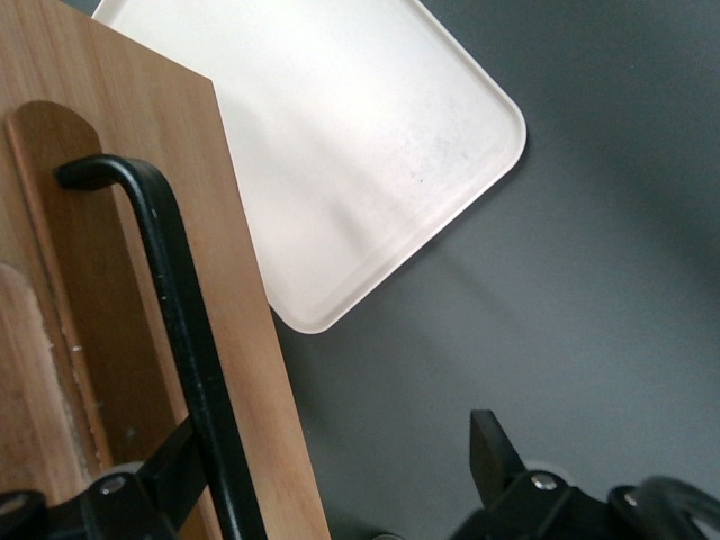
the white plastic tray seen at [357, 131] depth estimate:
0.369 m.
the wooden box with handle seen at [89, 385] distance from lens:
0.126 m.
